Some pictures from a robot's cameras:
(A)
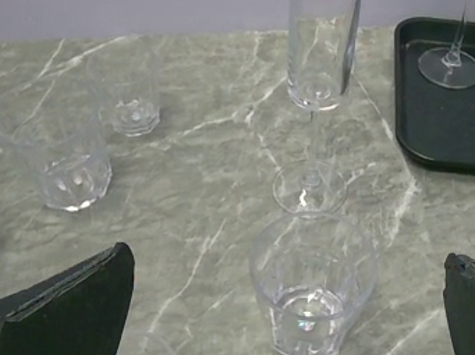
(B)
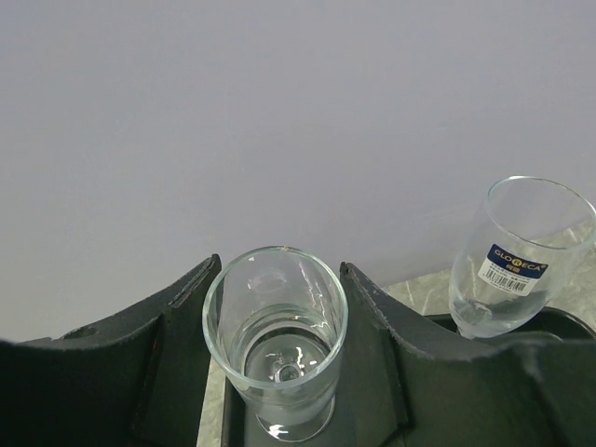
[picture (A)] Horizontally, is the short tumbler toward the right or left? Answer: right
